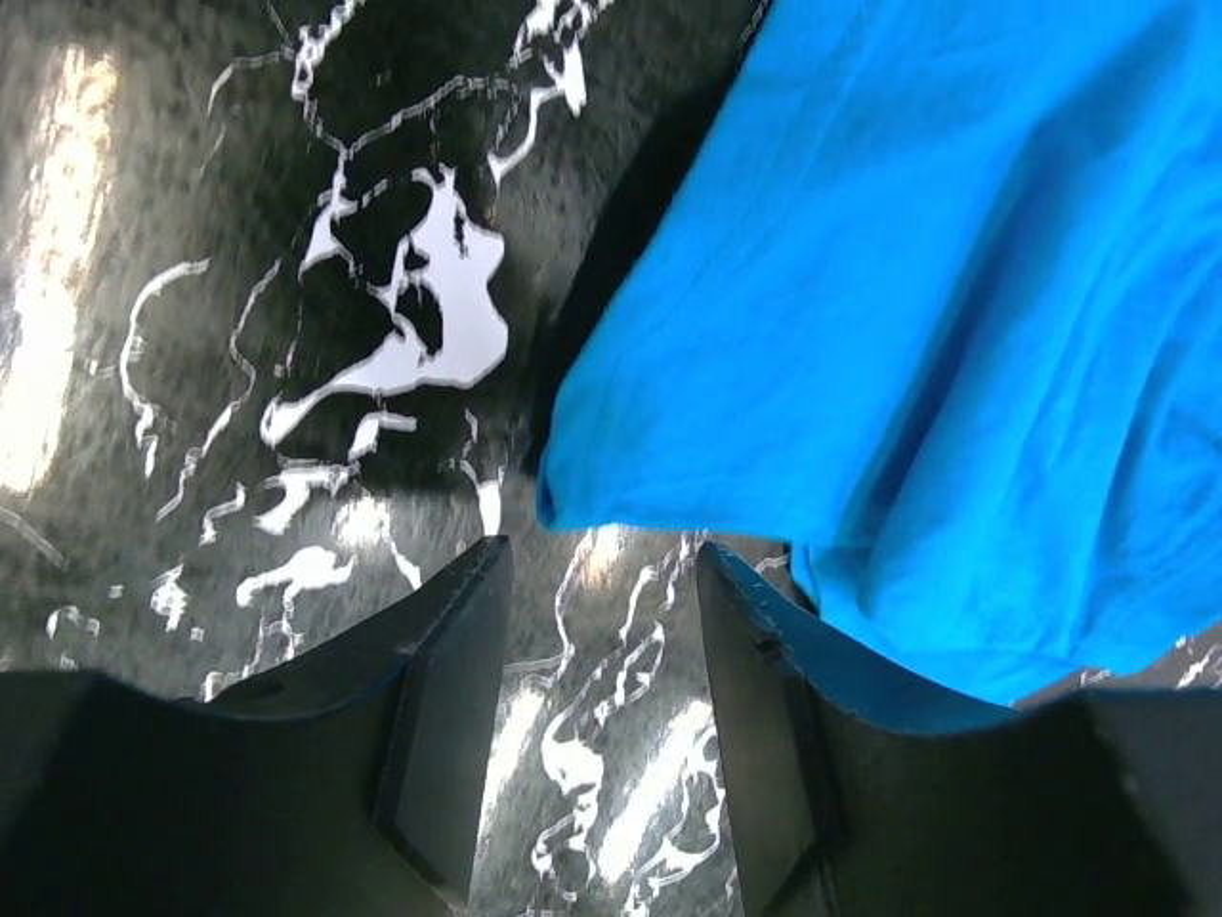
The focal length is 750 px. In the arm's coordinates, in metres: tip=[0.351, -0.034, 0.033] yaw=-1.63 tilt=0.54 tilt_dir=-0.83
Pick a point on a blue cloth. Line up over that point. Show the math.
Blue cloth: at (909, 339)
Spot straight below the gripper: (573, 517)
Offset right in the image ~ 0.086 m
Offset up in the image ~ 0.031 m
Image right, in the arm's axes = (cos(yaw), sin(yaw)) = (cos(-1.63), sin(-1.63)) = (-0.059, -0.998)
Image up, in the arm's axes = (-sin(yaw), cos(yaw)) = (0.998, -0.059)
Move = offset right * image right + offset up * image up = 0.086 * (-0.059, -0.998) + 0.031 * (0.998, -0.059) = (0.026, -0.088) m
New position = tip + move = (0.351, -0.034) + (0.026, -0.088) = (0.377, -0.122) m
Length of the move = sqrt(0.026**2 + (-0.088)**2) = 0.092 m
Lined up already (within 0.02 m)? 0.092 >= 0.02, so no
